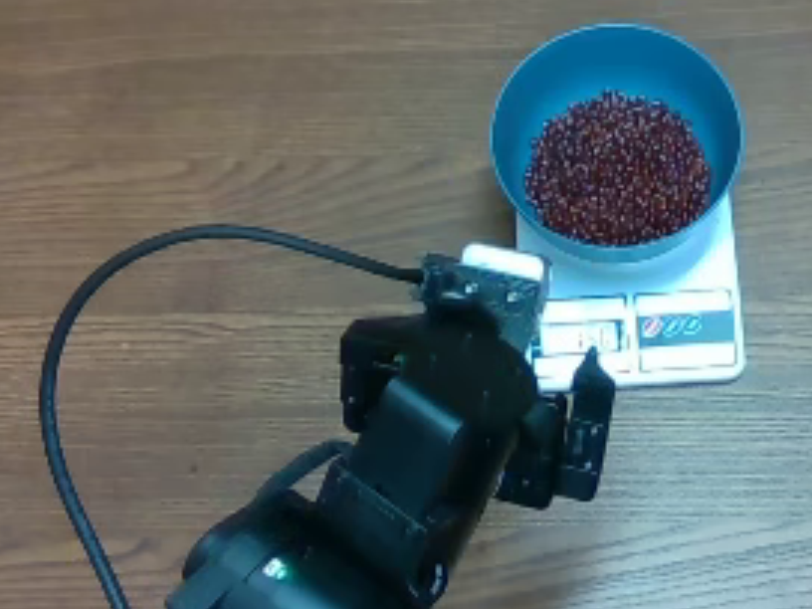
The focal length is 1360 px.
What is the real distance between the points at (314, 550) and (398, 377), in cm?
7.7
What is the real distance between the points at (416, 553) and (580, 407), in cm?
15.9
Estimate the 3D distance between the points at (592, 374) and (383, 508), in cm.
16.3
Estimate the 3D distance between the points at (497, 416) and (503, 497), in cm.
15.5
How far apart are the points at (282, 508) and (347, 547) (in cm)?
3.1
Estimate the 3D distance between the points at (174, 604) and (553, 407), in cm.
21.2
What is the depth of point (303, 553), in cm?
53.1
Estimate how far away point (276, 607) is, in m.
0.514
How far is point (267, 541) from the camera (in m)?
0.530
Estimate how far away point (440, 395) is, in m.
0.529
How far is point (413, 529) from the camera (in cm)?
54.4
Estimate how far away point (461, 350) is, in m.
0.559
